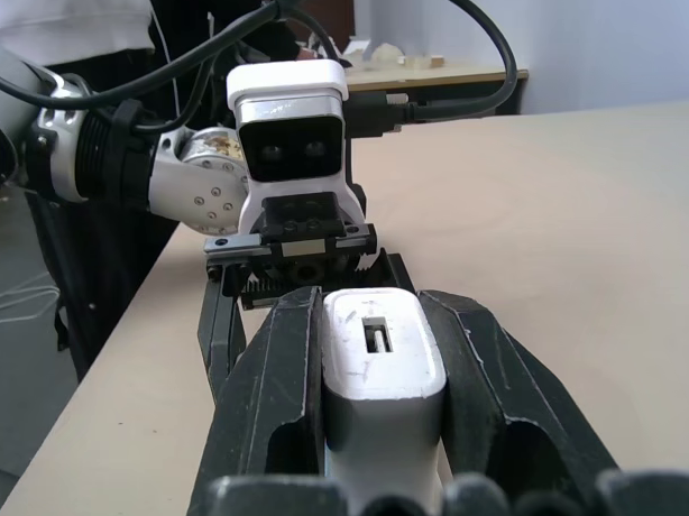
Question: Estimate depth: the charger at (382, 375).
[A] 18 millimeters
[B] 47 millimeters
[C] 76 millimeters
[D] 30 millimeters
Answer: [C]

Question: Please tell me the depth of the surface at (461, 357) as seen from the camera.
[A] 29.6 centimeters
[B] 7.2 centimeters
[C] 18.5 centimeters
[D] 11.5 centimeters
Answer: [B]

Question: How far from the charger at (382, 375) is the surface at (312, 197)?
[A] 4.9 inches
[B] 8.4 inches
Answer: [A]

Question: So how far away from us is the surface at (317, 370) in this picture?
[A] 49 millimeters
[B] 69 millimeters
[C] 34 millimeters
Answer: [B]

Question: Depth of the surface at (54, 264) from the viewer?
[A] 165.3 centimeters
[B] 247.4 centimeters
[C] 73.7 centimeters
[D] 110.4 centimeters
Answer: [C]

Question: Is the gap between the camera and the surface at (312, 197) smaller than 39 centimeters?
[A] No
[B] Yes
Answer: [B]

